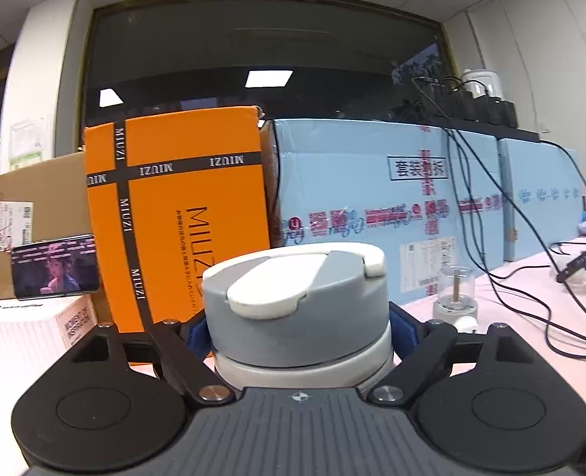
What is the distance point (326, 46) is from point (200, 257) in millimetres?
2538

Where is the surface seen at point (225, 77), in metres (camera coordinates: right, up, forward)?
(-0.547, 1.276, 2.072)

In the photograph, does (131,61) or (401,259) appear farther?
(131,61)

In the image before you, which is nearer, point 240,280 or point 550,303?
point 240,280

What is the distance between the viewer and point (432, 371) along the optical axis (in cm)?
6.6

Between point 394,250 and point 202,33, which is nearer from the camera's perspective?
point 394,250

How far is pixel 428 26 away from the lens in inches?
89.17

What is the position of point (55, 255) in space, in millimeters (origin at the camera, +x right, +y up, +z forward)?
(-320, -24, 304)

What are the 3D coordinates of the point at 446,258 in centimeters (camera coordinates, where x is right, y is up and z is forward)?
(25.9, -3.6, 45.5)

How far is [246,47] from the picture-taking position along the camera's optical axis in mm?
2009

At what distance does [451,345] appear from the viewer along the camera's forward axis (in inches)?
3.14

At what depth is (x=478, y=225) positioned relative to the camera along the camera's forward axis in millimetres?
476

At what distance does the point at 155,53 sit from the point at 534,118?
3.04m

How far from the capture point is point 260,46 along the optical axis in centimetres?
203.7

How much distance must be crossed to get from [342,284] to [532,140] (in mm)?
786

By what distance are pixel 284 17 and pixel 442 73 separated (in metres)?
1.64

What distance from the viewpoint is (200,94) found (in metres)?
2.06

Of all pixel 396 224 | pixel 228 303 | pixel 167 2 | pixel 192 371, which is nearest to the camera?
pixel 192 371

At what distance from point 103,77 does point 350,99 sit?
2.16 m

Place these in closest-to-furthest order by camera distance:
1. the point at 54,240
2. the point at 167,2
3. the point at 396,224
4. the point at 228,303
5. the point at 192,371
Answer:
the point at 192,371 → the point at 228,303 → the point at 54,240 → the point at 396,224 → the point at 167,2

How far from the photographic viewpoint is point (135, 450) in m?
0.04

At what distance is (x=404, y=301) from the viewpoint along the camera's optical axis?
1.422 feet

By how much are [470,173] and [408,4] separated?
2647 mm
